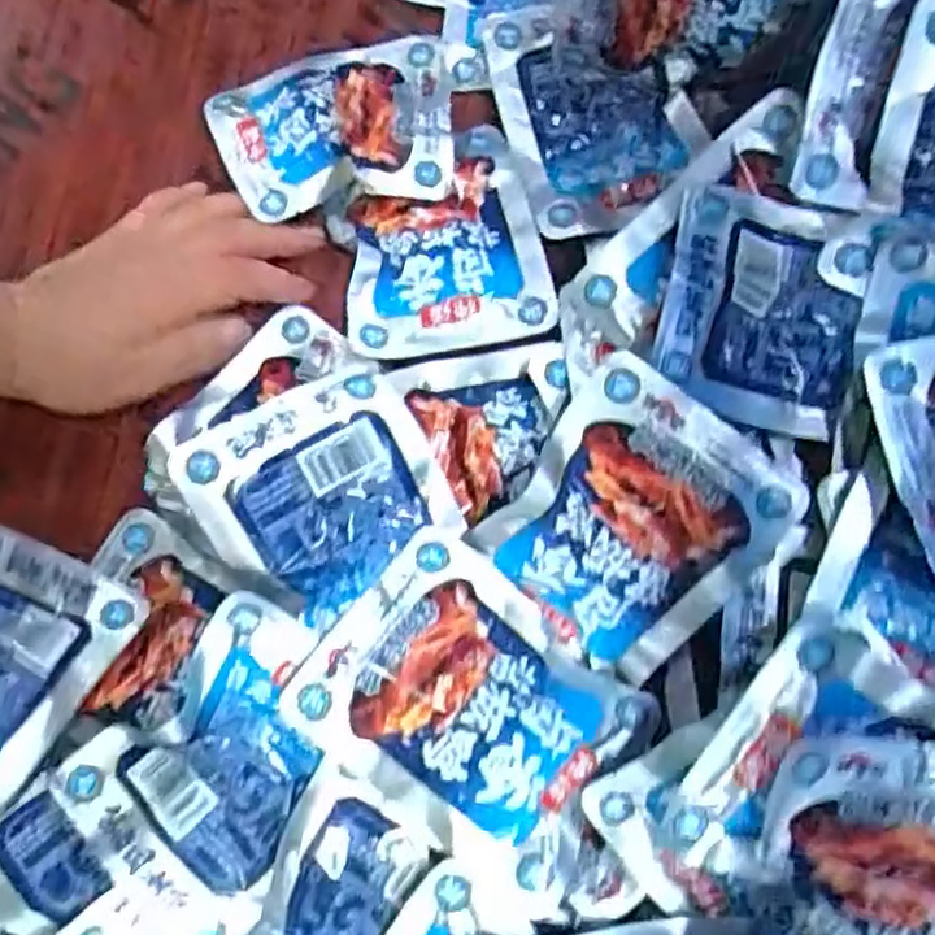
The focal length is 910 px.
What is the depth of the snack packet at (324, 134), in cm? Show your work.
Opposite edges: (209, 134), (451, 91)
Real size ≈ 12.5 cm
Size in pixels = √((451 - 209)² + (134 - 91)²) = 246 px
Depth = focal length · real size / size in pixels = 910 · 12.5 / 246 = 46.2 cm
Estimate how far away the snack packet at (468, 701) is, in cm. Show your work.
Opposite edges: (310, 655), (583, 873)
Real size ≈ 14.0 cm
Size in pixels = √((583 - 310)² + (873 - 655)²) = 349 px
Depth = focal length · real size / size in pixels = 910 · 14.0 / 349 = 36.5 cm
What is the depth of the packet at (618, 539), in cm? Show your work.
Opposite edges: (719, 416), (551, 634)
Real size ≈ 11.1 cm
Size in pixels = √((719 - 551)² + (634 - 416)²) = 275 px
Depth = focal length · real size / size in pixels = 910 · 11.1 / 275 = 36.7 cm
